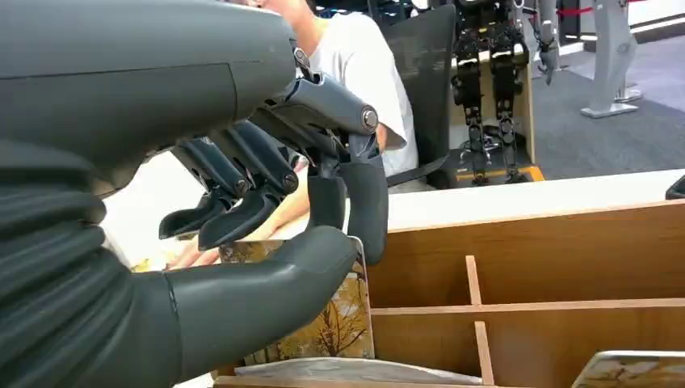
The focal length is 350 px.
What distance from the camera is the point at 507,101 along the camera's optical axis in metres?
1.890

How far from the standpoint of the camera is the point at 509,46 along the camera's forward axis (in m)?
1.736

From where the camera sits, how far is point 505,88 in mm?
1852

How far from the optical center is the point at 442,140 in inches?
31.25

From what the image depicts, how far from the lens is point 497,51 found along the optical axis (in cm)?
175.5

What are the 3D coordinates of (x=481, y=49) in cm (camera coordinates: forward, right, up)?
(180.4, 70.7, 76.4)

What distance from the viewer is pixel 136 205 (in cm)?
49.8

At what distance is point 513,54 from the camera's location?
5.728 ft

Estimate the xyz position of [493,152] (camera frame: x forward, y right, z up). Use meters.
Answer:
(2.228, 0.943, 0.277)

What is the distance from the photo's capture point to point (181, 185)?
0.567m

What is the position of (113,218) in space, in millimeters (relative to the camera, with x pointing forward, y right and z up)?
(468, -318, -32)

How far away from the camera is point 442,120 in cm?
78.3
